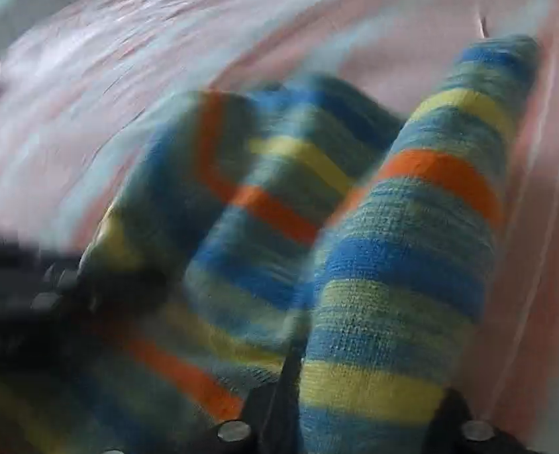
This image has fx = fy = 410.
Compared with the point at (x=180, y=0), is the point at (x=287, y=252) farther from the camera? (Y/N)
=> N
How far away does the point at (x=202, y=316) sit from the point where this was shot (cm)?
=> approximately 13.5 cm
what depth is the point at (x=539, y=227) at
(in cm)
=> approximately 13.1 cm
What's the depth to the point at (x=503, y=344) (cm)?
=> approximately 10.7 cm
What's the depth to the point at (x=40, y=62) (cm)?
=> approximately 44.4 cm
